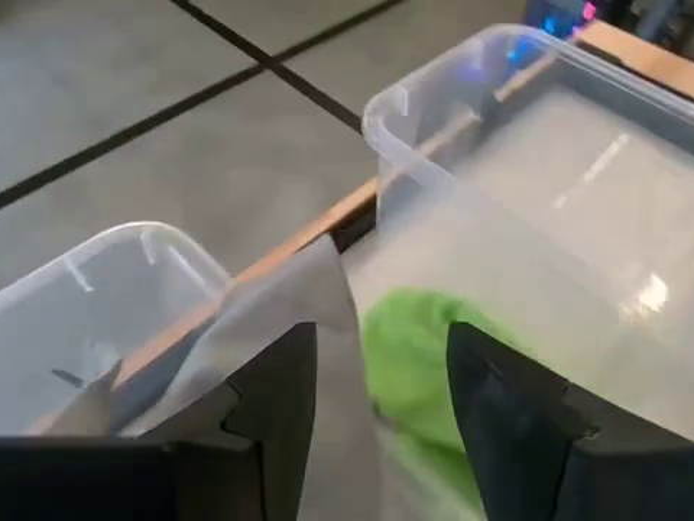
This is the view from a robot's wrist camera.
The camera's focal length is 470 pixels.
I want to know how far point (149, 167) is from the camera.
Roughly 1.658m.
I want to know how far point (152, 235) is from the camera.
Roughly 0.234m.
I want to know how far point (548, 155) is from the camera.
Roughly 0.501m.
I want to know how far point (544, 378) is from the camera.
Roughly 0.077m.
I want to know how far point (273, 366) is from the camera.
Roughly 0.079m.
